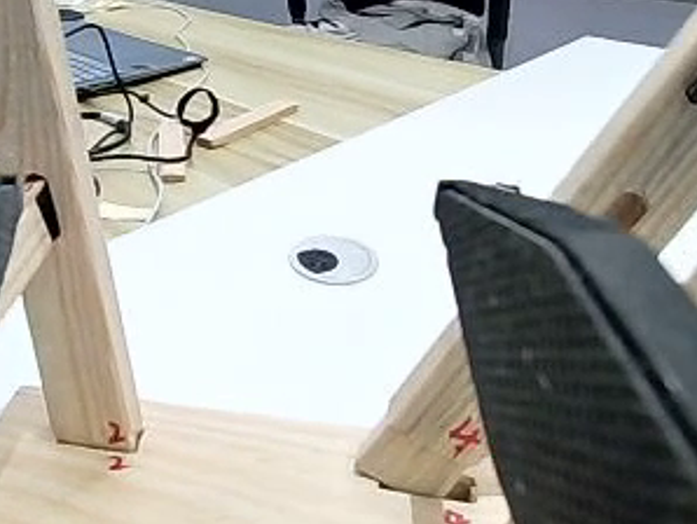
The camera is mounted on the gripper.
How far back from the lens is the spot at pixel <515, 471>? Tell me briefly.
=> 85mm.
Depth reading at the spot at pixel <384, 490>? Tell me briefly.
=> Somewhere near 298mm.
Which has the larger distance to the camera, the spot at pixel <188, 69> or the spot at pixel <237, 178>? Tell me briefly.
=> The spot at pixel <188, 69>.
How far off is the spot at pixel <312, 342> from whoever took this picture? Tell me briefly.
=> Estimated at 434mm.
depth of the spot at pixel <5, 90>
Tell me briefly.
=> The depth is 215mm.
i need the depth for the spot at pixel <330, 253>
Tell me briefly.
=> Around 516mm.
